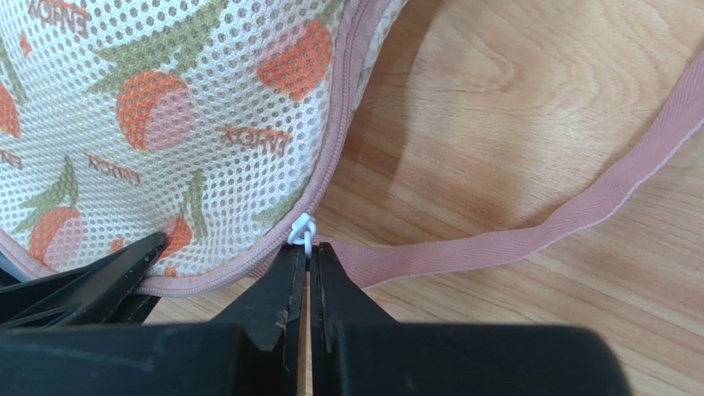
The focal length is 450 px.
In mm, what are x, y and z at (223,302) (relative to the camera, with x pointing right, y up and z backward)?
(-56, -46, -192)

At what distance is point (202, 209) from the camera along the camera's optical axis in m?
0.139

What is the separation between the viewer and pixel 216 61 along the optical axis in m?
0.114

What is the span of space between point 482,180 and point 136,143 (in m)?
0.111

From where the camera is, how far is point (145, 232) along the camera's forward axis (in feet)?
0.495

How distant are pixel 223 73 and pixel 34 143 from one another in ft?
0.280

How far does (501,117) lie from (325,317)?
3.72 inches

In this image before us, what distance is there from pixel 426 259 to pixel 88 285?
0.112 m

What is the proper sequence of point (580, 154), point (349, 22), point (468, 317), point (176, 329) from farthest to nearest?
point (468, 317), point (580, 154), point (349, 22), point (176, 329)

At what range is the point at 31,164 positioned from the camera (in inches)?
6.06

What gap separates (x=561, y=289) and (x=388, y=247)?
0.058 meters

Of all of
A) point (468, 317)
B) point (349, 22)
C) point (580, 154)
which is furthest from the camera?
point (468, 317)

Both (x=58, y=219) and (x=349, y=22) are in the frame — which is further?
(x=58, y=219)

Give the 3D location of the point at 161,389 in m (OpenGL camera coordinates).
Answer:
(-0.014, -0.014, -0.031)

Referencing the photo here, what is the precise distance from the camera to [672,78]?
13.2cm

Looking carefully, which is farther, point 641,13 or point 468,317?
point 468,317

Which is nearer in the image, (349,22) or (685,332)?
(349,22)

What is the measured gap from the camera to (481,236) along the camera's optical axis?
15.6 centimetres

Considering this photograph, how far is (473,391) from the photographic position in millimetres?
32

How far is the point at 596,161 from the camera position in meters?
0.141

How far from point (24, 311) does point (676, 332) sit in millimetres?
206

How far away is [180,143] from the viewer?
0.130 m

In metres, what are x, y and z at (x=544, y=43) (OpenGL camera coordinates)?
(0.057, 0.046, -0.138)
